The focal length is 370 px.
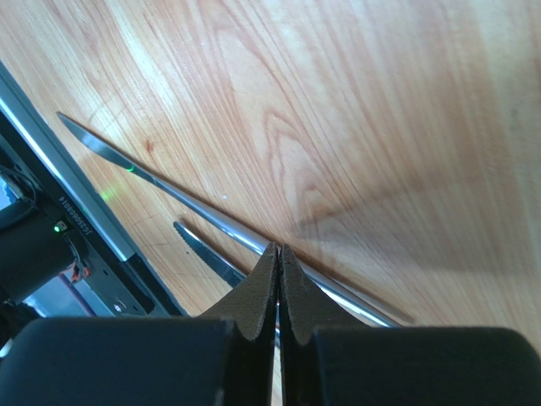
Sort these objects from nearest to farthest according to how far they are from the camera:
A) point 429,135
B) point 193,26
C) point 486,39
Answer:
point 486,39
point 429,135
point 193,26

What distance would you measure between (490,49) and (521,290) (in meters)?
0.07

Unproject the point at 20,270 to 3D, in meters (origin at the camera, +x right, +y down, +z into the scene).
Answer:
(-0.172, 0.047, 0.254)

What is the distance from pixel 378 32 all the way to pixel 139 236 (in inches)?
8.18

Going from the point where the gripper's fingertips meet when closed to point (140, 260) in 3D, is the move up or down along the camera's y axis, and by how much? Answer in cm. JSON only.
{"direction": "down", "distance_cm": 2.6}

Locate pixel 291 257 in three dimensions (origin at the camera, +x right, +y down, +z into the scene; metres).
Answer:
(0.007, 0.019, 0.127)

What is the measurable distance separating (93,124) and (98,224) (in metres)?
0.10

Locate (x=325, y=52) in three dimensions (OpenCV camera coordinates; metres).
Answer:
(0.016, -0.043, 0.103)

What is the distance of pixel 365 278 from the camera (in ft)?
0.49

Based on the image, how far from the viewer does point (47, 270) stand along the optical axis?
270 millimetres

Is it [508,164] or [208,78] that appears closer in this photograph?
[508,164]

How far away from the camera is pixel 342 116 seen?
4.41 inches

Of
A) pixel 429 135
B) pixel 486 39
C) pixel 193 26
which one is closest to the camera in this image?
pixel 486 39

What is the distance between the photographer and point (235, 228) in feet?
0.58

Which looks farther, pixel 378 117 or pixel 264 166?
pixel 264 166

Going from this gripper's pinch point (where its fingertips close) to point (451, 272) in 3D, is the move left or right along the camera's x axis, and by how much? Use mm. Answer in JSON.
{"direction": "right", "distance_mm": 59}

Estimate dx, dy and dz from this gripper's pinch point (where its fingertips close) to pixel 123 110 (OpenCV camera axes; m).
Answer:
(-0.074, -0.065, 0.027)

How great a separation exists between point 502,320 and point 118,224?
0.25m

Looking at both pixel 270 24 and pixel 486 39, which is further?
pixel 270 24

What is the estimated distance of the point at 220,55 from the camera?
0.12m

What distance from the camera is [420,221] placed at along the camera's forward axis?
118mm

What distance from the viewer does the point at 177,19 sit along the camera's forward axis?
0.13m

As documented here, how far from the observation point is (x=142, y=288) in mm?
303

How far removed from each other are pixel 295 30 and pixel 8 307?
0.28 meters

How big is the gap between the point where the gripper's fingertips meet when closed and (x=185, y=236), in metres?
0.07

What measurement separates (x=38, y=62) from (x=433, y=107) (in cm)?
19.7

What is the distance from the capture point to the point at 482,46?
0.268 feet
